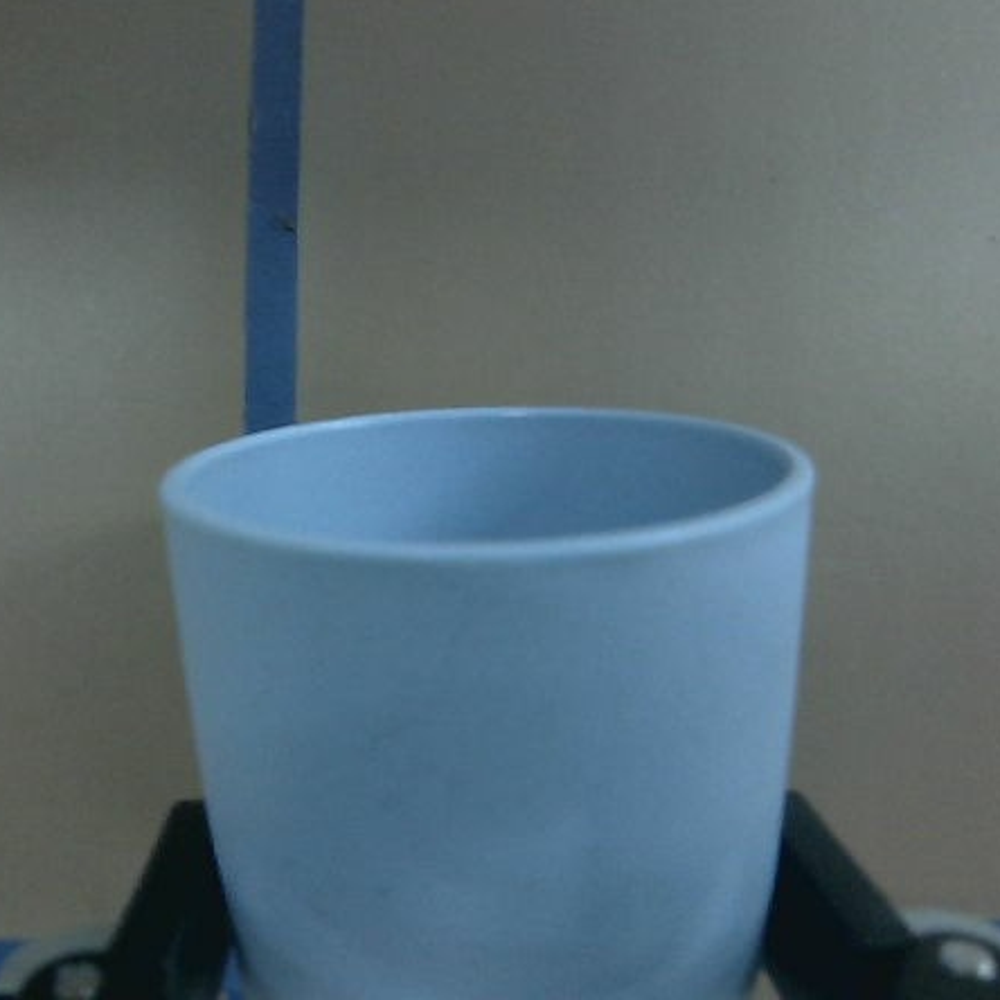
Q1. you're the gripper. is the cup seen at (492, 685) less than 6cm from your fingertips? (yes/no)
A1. Yes

